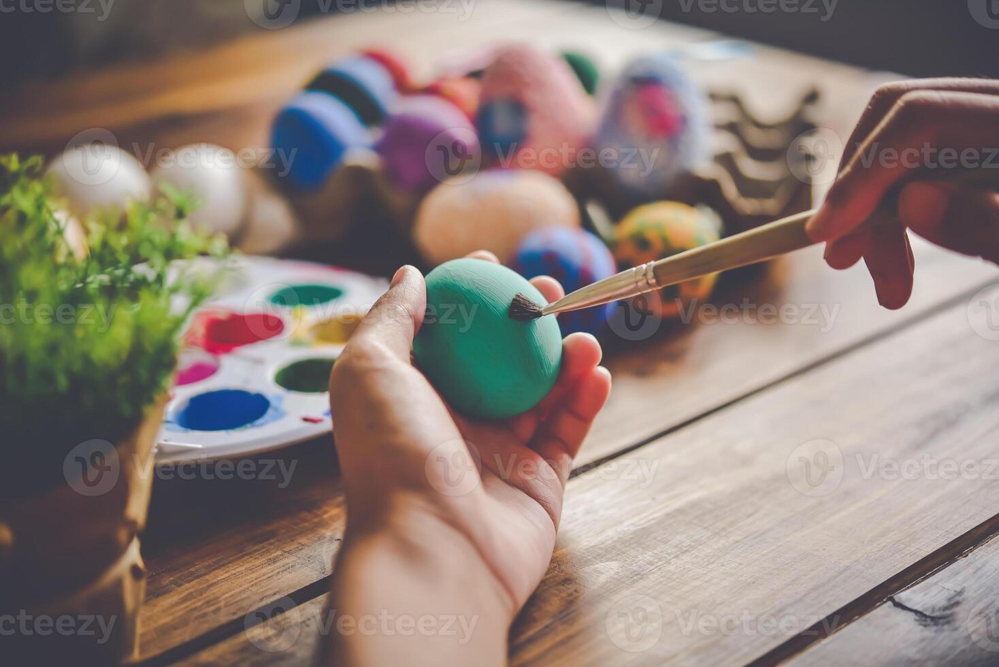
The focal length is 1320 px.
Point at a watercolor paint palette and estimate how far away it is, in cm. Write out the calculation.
Location: (263, 359)
Edge pixels: (175, 462), (339, 269)
Span in pixels = sqrt((339 - 175)^2 + (462 - 269)^2) = 253 px
Actual span ≈ 9.4 cm
Distance = focal length * actual span / span in pixels = 1320 * 9.4 / 253 = 49.0 cm
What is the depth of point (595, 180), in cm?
61.2
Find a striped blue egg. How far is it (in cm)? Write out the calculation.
Location: (569, 269)
Edge pixels: (539, 229), (606, 322)
Span in pixels = sqrt((606 - 539)^2 + (322 - 229)^2) = 115 px
Actual span ≈ 4.6 cm
Distance = focal length * actual span / span in pixels = 1320 * 4.6 / 115 = 52.8 cm
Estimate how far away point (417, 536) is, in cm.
37.8
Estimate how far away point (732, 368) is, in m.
0.51
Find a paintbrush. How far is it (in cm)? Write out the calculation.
Location: (679, 269)
Edge pixels: (512, 316), (814, 212)
Span in pixels = sqrt((814 - 512)^2 + (316 - 212)^2) = 319 px
Actual span ≈ 9.8 cm
Distance = focal length * actual span / span in pixels = 1320 * 9.8 / 319 = 40.6 cm
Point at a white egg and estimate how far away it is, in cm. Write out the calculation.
Location: (98, 177)
Edge pixels: (46, 173), (149, 182)
Span in pixels = sqrt((149 - 46)^2 + (182 - 173)^2) = 103 px
Actual span ≈ 4.5 cm
Distance = focal length * actual span / span in pixels = 1320 * 4.5 / 103 = 57.7 cm
